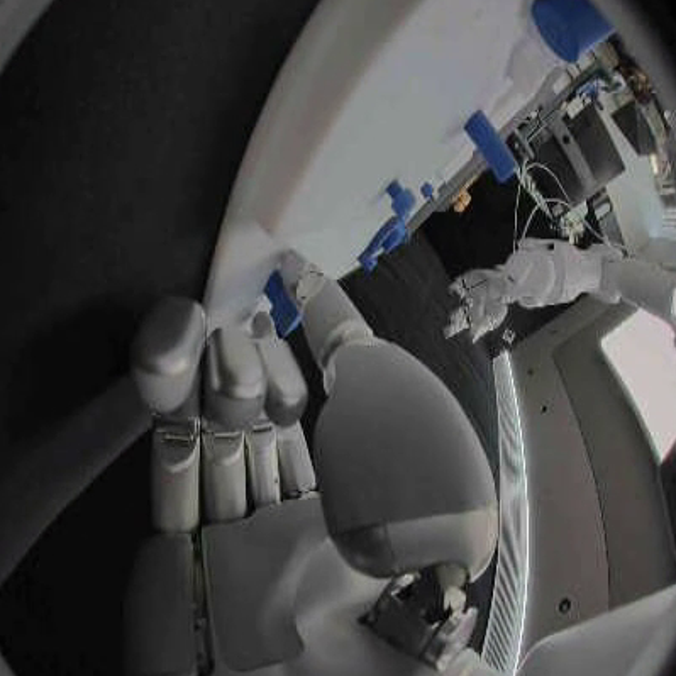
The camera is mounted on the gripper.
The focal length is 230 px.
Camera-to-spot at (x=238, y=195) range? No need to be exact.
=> approx. 7 cm
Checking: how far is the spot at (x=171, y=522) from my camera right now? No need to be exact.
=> approx. 6 cm
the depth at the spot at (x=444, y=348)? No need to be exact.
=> approx. 165 cm
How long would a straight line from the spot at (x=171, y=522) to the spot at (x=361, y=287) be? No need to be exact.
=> approx. 129 cm
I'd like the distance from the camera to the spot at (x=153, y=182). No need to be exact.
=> approx. 4 cm
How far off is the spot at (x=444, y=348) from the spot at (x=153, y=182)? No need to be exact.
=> approx. 182 cm
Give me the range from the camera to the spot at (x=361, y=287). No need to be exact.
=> approx. 130 cm
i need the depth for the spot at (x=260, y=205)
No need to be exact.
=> approx. 7 cm
